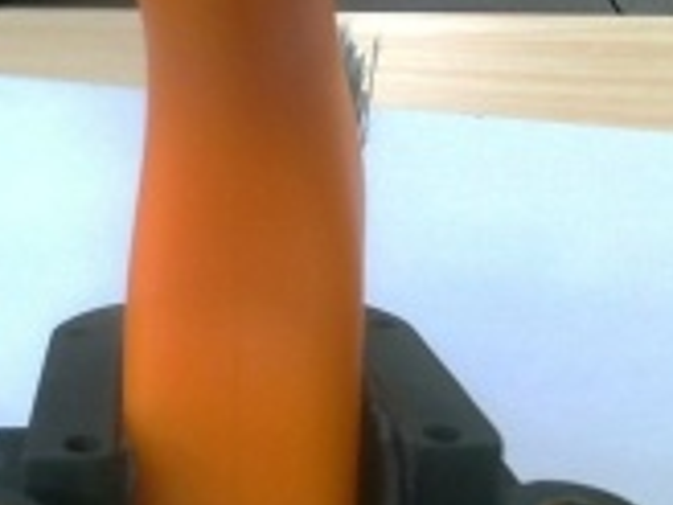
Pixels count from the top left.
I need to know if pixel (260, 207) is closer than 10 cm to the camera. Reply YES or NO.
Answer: YES
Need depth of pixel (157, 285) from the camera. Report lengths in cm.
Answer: 7.9 cm
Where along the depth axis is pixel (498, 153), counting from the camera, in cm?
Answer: 35.9 cm
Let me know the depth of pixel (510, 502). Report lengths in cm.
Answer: 7.4 cm
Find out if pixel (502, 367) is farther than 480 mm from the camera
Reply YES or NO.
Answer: NO
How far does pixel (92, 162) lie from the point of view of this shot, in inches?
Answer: 16.2 in
